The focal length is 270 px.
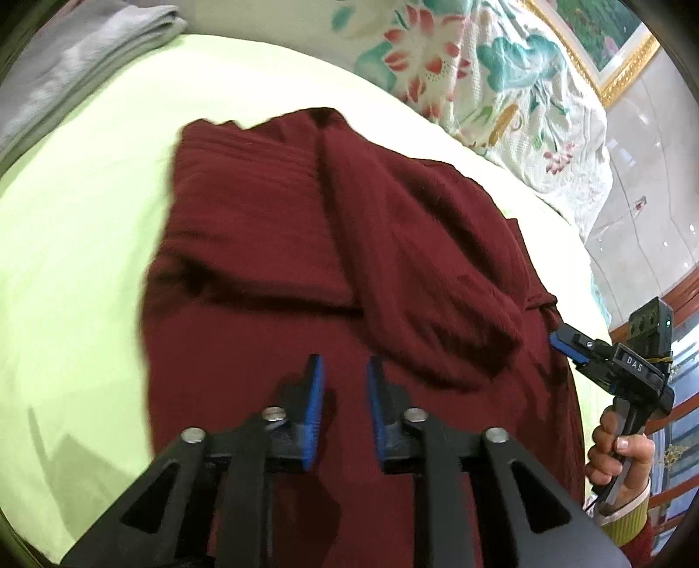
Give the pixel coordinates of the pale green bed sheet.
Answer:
(78, 262)

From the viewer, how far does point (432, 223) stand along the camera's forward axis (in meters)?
0.252

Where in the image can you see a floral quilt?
[480,78]

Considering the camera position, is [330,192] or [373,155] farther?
[373,155]

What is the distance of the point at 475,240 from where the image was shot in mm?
258

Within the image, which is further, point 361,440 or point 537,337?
point 537,337

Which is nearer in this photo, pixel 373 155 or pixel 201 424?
pixel 201 424

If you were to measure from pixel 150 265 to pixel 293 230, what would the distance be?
94mm

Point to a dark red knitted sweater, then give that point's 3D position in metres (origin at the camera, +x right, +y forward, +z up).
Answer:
[261, 240], at (-0.051, 0.159, 0.033)

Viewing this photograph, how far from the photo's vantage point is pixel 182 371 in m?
0.117

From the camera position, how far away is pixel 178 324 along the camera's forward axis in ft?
0.413

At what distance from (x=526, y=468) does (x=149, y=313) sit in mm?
173

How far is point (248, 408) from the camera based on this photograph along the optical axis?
0.121m

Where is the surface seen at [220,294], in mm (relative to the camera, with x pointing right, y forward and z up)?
(-70, 141, 0)

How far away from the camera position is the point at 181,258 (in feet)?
0.417

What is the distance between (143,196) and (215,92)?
170 mm

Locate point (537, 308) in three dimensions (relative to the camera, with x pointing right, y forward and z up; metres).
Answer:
(0.262, 0.301, -0.019)

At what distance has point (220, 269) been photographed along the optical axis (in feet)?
0.449

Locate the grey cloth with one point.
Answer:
(66, 78)

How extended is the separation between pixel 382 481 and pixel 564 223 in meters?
0.873

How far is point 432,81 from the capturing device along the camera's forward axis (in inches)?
13.95
